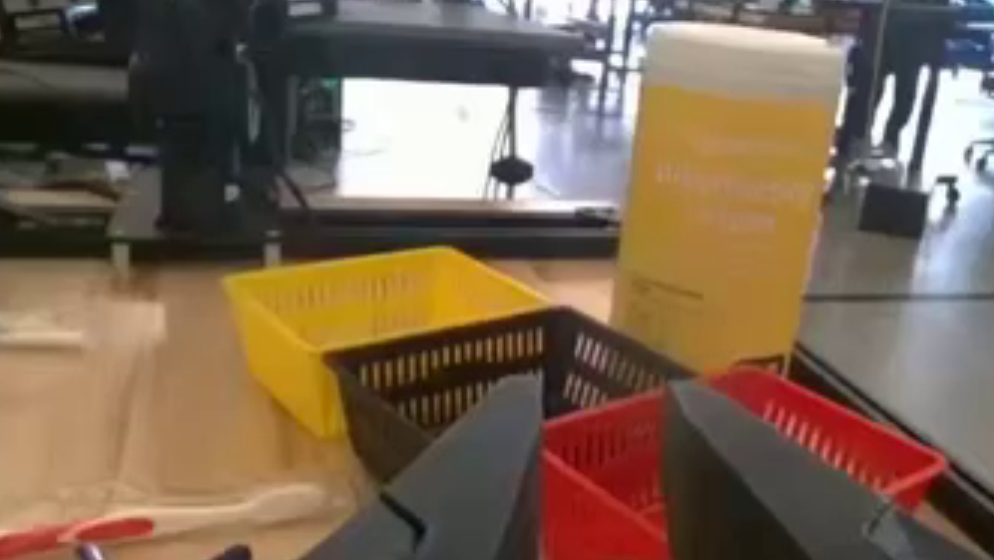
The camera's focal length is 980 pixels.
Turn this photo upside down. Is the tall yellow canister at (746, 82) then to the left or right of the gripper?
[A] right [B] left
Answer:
B
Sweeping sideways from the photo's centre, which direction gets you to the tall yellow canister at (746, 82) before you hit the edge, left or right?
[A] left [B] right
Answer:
B
